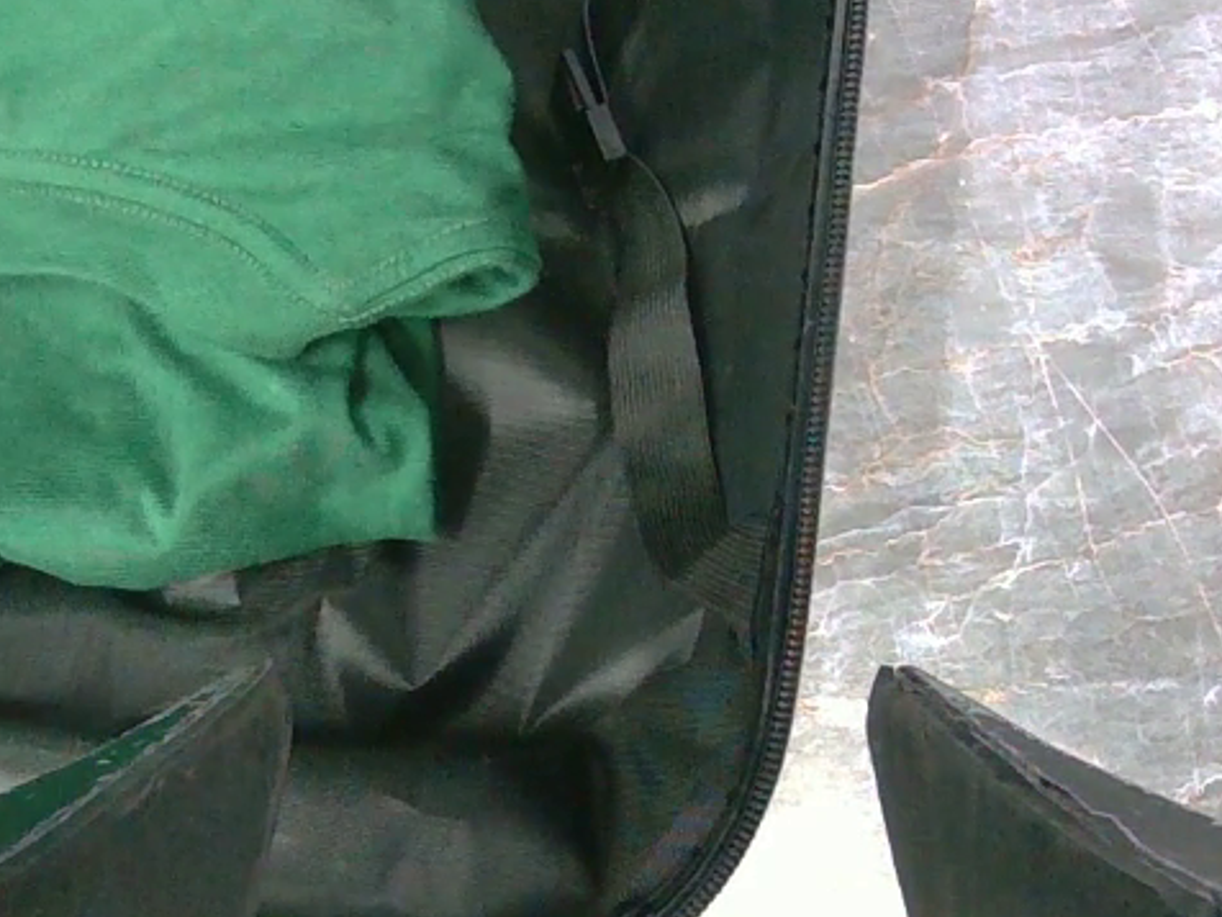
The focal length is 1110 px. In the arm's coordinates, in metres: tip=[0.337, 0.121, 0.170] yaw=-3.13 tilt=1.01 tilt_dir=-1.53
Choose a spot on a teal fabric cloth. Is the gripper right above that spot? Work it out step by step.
Teal fabric cloth: pixel (116, 175)
Going straight down, the gripper lands at: (600, 696)
Error right in the image ≈ -0.109 m
Error up in the image ≈ 0.116 m
Image right, in the arm's axes = (cos(yaw), sin(yaw)) = (cos(-3.13), sin(-3.13)) = (-1.000, -0.012)
Image up, in the arm's axes = (-sin(yaw), cos(yaw)) = (0.012, -1.000)
Move = error right * image right + error up * image up = -0.109 * (-1.000, -0.012) + 0.116 * (0.012, -1.000) = (0.110, -0.115) m
New position = tip + move = (0.337, 0.121) + (0.110, -0.115) = (0.447, 0.006) m
Distance to move = sqrt(0.110^2 + (-0.115)^2) = 0.159 m
Lined up (within 0.02 m)? 0.159 >= 0.02, so no
